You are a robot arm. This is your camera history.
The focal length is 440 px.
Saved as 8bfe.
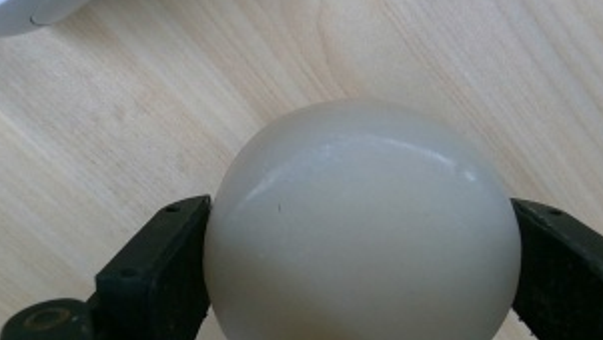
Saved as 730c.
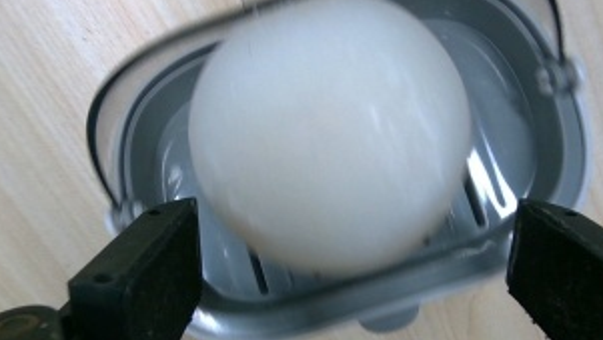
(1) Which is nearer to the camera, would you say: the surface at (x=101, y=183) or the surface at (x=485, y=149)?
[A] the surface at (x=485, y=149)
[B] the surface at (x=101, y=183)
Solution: [A] the surface at (x=485, y=149)
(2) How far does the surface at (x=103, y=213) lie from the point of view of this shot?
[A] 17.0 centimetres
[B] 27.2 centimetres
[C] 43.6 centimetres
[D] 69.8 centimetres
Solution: [A] 17.0 centimetres
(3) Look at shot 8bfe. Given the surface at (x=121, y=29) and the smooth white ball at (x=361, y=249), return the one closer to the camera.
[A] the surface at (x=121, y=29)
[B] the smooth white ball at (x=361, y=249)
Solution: [B] the smooth white ball at (x=361, y=249)
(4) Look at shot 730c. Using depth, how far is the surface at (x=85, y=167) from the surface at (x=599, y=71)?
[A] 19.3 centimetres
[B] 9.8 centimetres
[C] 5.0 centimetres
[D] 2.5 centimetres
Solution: [A] 19.3 centimetres
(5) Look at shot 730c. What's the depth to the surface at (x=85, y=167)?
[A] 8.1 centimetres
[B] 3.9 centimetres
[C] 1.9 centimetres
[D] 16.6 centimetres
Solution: [D] 16.6 centimetres
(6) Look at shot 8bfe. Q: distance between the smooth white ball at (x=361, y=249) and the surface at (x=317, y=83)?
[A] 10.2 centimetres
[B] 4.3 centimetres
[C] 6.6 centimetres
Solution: [A] 10.2 centimetres
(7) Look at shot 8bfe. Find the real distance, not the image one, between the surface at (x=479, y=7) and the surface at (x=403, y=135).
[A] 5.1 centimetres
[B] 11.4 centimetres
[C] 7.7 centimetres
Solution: [B] 11.4 centimetres
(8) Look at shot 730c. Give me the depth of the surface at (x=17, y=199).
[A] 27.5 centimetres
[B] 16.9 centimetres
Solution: [B] 16.9 centimetres
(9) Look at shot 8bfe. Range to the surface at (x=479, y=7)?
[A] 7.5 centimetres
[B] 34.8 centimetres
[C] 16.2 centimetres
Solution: [C] 16.2 centimetres
